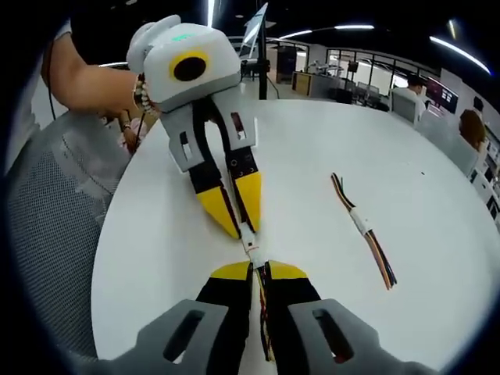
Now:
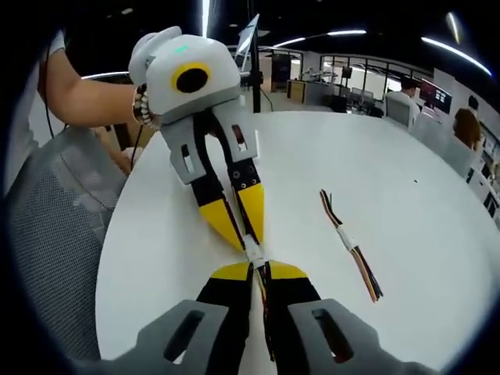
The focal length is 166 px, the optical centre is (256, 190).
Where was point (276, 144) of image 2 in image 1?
[284, 128]
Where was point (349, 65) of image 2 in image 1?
[356, 59]
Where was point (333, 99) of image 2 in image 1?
[339, 93]
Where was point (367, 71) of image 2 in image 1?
[374, 66]
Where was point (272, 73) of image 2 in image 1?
[277, 64]
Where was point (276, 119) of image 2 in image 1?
[281, 107]
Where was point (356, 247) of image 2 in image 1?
[370, 231]
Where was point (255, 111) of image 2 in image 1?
[260, 98]
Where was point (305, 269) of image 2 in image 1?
[319, 251]
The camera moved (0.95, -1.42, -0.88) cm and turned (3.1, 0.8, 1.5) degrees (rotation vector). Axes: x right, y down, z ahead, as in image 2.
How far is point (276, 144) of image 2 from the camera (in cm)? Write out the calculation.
Same point in image 1: (284, 128)
Lens distortion: small
Without the rotation = (284, 128) rotated by (-3.1, -0.8, -1.5) degrees = (280, 138)
Shift in y = 138 − 144 = -6 px, too small to triangulate
Depth ≈ 34.4 cm
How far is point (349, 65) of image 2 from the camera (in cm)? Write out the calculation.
Same point in image 1: (356, 59)
Lens distortion: too large to triangulate
Depth ≈ 387.1 cm
